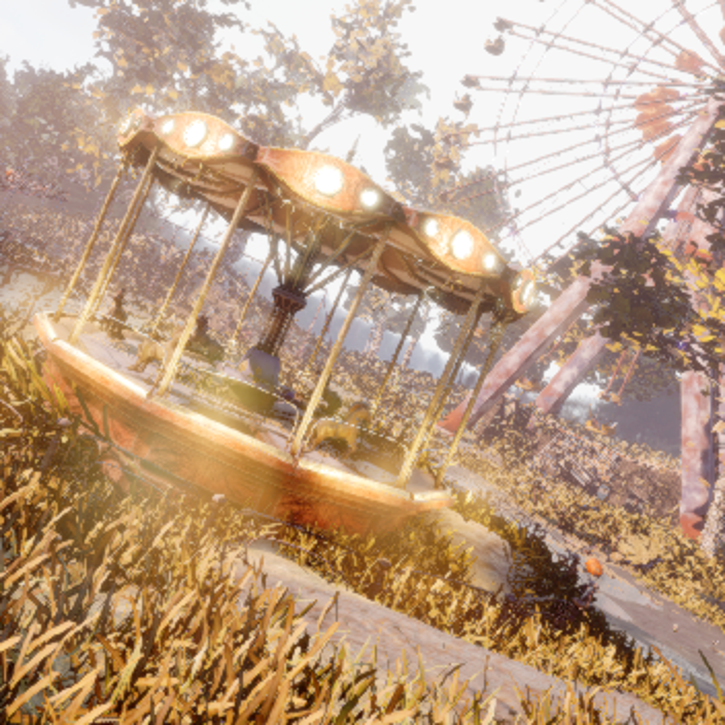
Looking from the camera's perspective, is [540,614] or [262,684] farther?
[540,614]

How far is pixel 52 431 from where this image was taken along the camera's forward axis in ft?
30.2

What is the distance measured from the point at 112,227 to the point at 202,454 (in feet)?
192

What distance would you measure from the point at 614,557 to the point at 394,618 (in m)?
22.5

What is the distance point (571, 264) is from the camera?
57688 mm

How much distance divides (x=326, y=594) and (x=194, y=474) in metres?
2.75

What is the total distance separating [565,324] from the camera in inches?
1732

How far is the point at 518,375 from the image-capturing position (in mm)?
44896

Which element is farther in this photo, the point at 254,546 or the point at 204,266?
the point at 204,266

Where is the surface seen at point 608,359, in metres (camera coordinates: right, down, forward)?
(18.88, -0.63, 55.09)

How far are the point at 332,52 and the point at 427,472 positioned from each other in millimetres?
65536

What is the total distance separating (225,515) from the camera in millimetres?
8876

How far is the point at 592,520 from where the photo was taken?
93.5 ft

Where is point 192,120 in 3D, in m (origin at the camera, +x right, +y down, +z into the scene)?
(-2.39, -3.40, 8.68)

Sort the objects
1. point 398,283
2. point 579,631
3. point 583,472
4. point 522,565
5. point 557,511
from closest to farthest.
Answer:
point 579,631 → point 522,565 → point 398,283 → point 557,511 → point 583,472

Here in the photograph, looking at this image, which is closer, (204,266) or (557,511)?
(557,511)

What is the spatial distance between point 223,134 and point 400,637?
6.28 metres

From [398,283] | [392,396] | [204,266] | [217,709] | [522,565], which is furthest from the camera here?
[204,266]

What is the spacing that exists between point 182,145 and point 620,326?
21759mm

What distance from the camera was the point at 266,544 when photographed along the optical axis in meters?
8.69

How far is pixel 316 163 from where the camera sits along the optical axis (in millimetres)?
8272

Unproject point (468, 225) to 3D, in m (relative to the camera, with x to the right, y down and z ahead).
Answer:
(1.38, -1.90, 9.03)

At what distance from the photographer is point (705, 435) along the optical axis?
37.4m
